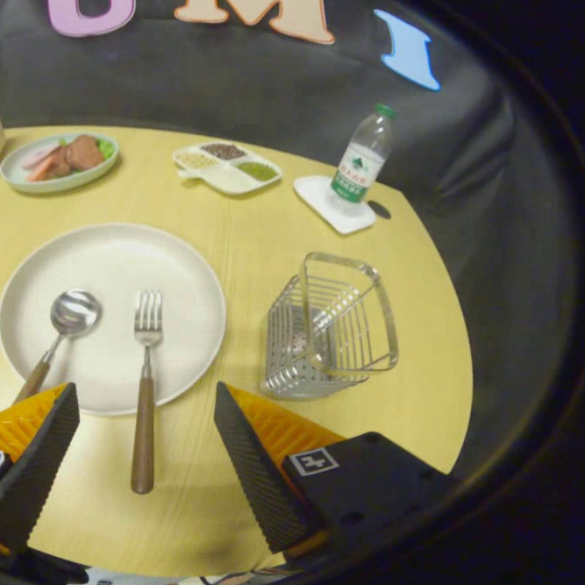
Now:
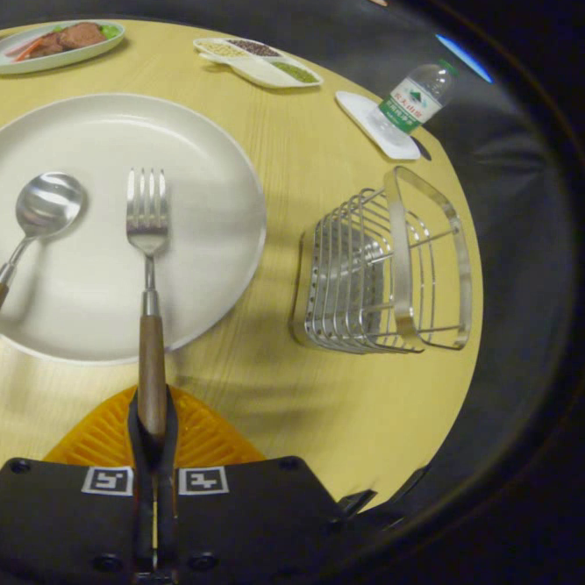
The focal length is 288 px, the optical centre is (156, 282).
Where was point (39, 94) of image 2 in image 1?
[55, 218]
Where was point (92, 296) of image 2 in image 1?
[109, 374]
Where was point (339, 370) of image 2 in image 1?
[315, 415]
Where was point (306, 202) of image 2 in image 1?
[264, 291]
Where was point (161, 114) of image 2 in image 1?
[149, 238]
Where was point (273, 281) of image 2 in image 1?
[244, 354]
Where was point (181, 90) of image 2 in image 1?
[163, 212]
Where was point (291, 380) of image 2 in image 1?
hidden
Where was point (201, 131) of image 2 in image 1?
[178, 249]
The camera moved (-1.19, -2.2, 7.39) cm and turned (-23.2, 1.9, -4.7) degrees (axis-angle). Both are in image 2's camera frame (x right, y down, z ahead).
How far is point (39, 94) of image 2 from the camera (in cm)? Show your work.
In image 1: (55, 218)
Lens distortion: too large to triangulate
Depth: about 21.8 cm
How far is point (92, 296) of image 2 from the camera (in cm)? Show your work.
In image 1: (109, 374)
Lens distortion: too large to triangulate
Depth: about 17.5 cm
